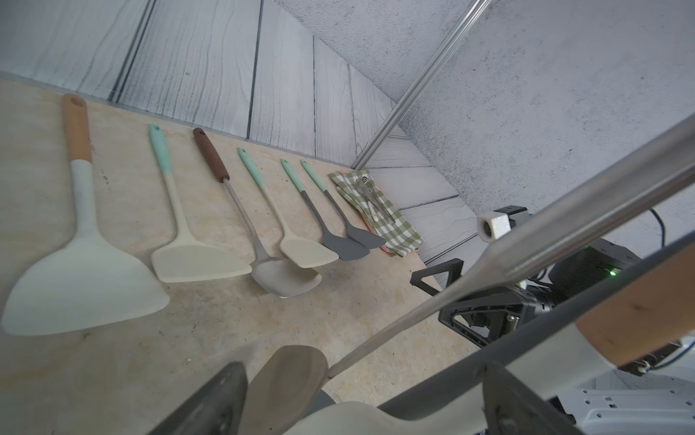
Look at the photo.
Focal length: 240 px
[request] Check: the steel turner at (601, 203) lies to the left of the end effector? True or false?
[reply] False
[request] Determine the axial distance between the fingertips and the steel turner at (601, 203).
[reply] About 0.030 m
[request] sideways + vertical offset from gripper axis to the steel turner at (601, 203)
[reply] Right by 0.099 m, up by 0.053 m
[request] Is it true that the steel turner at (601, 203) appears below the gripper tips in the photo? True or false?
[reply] False
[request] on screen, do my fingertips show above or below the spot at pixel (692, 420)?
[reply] Above
